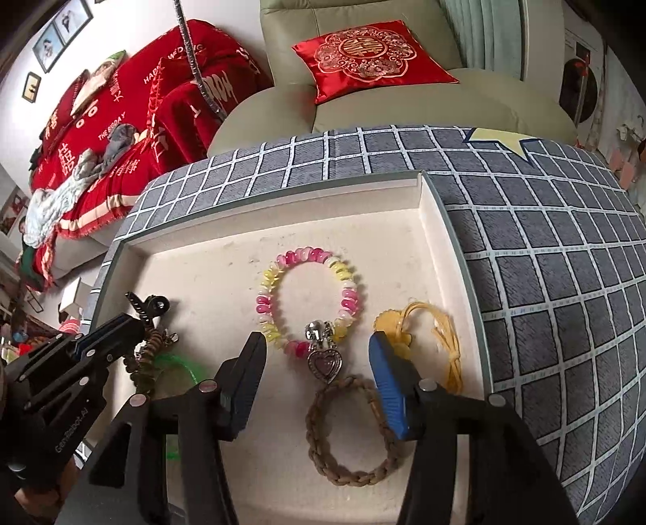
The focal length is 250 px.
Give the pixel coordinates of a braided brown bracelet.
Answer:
[351, 481]

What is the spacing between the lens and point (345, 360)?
131mm

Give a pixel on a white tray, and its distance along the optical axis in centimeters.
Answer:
[283, 202], 17.3 centimeters

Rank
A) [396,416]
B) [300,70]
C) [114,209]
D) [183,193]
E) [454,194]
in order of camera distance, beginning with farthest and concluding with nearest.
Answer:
1. [114,209]
2. [300,70]
3. [183,193]
4. [454,194]
5. [396,416]

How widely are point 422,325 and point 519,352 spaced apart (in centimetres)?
6.8

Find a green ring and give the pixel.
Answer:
[184,364]

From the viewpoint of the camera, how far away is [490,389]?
3.11 inches

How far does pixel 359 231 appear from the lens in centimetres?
17.3

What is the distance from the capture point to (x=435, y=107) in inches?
15.93

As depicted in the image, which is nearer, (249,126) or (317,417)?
(317,417)

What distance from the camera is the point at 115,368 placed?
0.547 feet

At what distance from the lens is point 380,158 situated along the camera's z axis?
0.703 feet

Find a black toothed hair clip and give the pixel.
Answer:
(152, 305)

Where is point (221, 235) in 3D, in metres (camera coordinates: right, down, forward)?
(-0.082, -0.035, 0.202)

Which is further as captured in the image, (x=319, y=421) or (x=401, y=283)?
(x=401, y=283)

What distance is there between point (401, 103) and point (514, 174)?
1.315ft

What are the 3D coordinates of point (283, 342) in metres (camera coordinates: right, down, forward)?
(-0.019, 0.039, 0.141)

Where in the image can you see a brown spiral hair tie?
[147,358]

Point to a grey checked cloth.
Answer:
[545,263]

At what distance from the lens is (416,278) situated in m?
0.146

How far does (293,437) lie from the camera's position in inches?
4.53

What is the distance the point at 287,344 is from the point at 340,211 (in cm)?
10.1

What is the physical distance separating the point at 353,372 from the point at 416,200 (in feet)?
0.407
